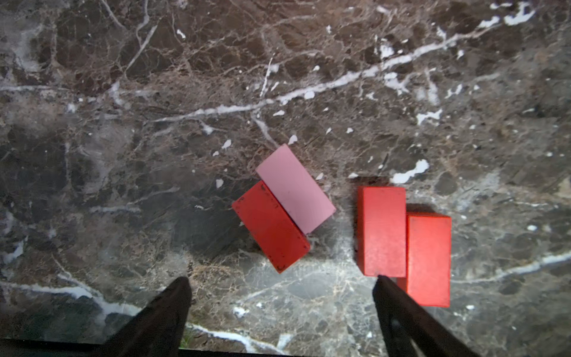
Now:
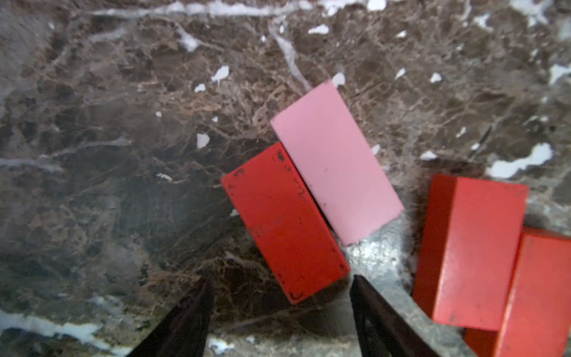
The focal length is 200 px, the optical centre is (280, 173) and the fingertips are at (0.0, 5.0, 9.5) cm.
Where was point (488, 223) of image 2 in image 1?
[386, 212]
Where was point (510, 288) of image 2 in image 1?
[407, 250]
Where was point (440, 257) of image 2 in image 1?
[363, 236]
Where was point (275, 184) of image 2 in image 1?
[262, 203]
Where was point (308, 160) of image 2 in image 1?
[278, 188]
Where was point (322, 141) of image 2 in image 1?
[284, 177]
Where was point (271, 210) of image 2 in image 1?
[261, 218]
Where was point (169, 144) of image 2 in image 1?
[200, 187]
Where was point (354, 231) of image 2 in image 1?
[309, 226]
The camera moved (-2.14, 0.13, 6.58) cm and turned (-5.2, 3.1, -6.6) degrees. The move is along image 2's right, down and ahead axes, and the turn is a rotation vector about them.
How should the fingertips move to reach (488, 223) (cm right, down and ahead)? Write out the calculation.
Match in image 1: (386, 212)
Lens distortion: small
Corrected for the turn = (386, 212) rotated by (5.2, -3.1, 6.6) degrees = (367, 203)
Shift in x = 367 - 488 = -121 px
Pixels from centre = 367 - 280 = 87 px
Depth = (focal length · move right - pixels from centre · move ahead) / shift = (200 · (-2.14) - 87 · 6.58) / (-121) = (-428 - 572.46) / (-121) = -1000.46 / (-121) = 8.3 cm
Right of the camera = (x - centre x) · depth / focal length = (488 - 280) · 8.3 / 200 = 8.6 cm
Down from the camera = (y - centre y) · depth / focal length = (223 - 173) · 8.3 / 200 = 2.1 cm
Offset = (right, down, depth) - fingertips = (8.6, 2.1, 8.3) - (0.0, 5.0, 9.5) = (8.6, -2.9, -1.2) cm
Is that point where the fingertips would close? no
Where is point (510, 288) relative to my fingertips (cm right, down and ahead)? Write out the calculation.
Match in image 1: (407, 250)
Lens distortion: small
Corrected for the turn = (407, 250) rotated by (5.2, -3.1, 6.6) degrees = (381, 240)
Shift in x = 381 - 510 = -129 px
Pixels from centre = 381 - 280 = 101 px
Depth = (focal length · move right - pixels from centre · move ahead) / shift = (200 · (-2.14) - 101 · 6.58) / (-129) = (-428 - 664.58) / (-129) = -1092.58 / (-129) = 8.5 cm
Right of the camera ≈ 9.9 cm
Down from the camera ≈ 4.6 cm
Offset = (right, down, depth) - fingertips = (9.9, 4.6, 8.5) - (0.0, 5.0, 9.5) = (9.9, -0.4, -1.0) cm
Is that point where the fingertips would close? no
